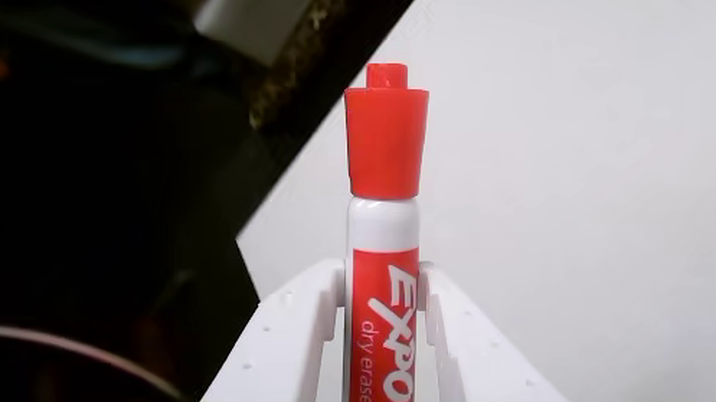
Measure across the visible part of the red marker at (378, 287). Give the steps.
True span ≈ 1.8 cm
Opposite edges: (345, 287), (414, 287)
Span in the image = 414 - 345 = 69 px
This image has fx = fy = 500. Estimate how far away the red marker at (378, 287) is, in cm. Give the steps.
Distance from the camera = focal length × true span / span in the image = 500 × 1.8 / 69 = 13.0 cm
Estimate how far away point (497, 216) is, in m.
0.302
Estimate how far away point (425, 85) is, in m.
0.351
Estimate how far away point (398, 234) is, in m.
0.124
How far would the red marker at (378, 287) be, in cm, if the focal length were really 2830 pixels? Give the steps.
Distance from the camera = focal length × true span / span in the image = 2830 × 1.8 / 69 = 73.8 cm
